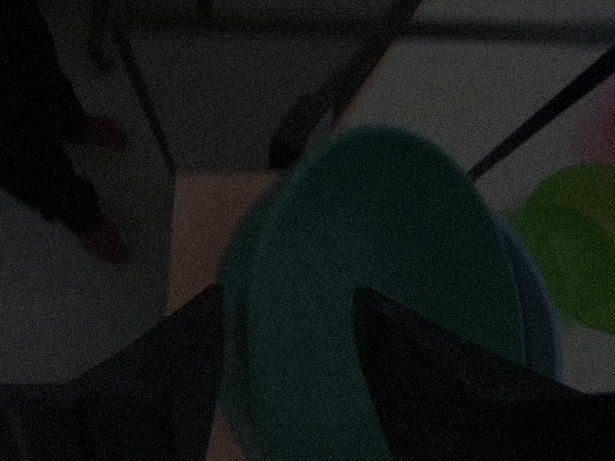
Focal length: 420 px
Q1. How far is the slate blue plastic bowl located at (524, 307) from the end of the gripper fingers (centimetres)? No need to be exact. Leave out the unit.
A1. 14

